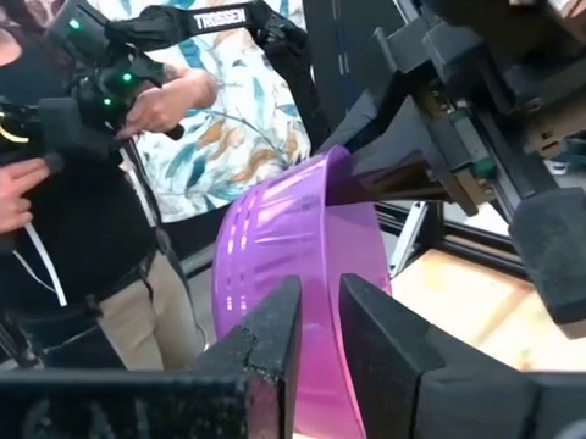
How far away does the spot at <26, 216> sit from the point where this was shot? Roughly 46.7 cm.
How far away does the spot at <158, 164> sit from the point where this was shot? Roughly 198.5 cm.
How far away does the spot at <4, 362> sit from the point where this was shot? Roughly 185.7 cm.
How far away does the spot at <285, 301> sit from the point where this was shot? Roughly 8.5 cm.
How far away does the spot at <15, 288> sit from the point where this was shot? Roughly 60.8 cm.
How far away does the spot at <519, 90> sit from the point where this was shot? Roughly 12.6 cm.
